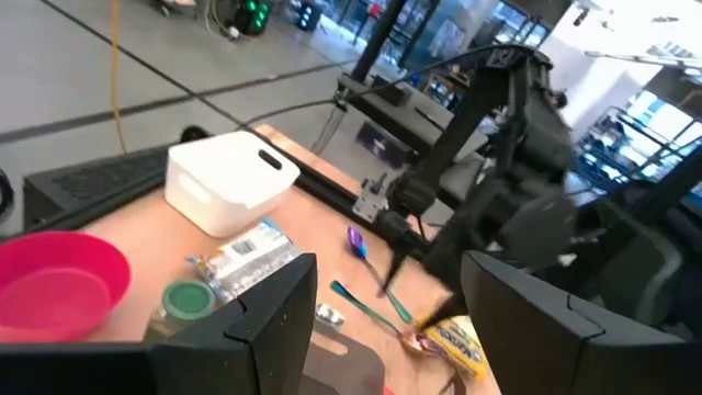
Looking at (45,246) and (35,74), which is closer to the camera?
(45,246)

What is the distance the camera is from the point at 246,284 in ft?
1.445

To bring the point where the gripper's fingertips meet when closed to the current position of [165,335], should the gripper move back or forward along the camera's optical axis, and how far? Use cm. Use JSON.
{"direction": "forward", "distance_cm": 20.3}

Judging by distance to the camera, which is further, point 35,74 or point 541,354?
point 35,74

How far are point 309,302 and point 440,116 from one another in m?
1.270

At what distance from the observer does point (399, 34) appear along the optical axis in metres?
1.121

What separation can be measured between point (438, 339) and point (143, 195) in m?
0.506

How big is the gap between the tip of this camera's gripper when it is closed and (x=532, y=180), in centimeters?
29.8

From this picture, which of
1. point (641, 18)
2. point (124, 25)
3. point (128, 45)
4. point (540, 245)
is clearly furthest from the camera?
point (641, 18)

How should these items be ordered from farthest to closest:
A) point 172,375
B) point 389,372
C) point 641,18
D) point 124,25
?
point 641,18 > point 124,25 > point 389,372 > point 172,375

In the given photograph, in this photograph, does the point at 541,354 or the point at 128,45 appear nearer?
the point at 541,354

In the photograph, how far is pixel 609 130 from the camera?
456.9 cm

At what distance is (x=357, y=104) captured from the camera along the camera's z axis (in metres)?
1.123

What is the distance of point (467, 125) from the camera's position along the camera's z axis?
0.634 m

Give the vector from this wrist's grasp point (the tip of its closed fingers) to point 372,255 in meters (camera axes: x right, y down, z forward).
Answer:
(0.026, 0.086, 0.591)

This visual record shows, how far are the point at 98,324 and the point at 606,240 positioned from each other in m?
0.777

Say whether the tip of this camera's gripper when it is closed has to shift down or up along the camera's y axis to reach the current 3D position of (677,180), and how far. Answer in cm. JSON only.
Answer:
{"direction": "up", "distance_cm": 5.4}

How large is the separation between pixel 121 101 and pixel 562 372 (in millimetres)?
2756

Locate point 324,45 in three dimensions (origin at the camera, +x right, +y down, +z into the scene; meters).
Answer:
(-0.464, -2.426, 5.522)

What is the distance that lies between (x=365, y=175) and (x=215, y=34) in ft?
8.820

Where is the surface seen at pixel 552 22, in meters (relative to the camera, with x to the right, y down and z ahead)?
(2.600, -2.344, 4.614)

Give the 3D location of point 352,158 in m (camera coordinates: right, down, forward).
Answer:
(-0.012, -0.394, 3.286)

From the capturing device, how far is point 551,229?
1.051ft

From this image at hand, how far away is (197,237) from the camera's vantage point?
1.708 ft

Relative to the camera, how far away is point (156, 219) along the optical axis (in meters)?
0.508

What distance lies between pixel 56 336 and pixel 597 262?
2.639ft

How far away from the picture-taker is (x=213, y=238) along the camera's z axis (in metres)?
0.533
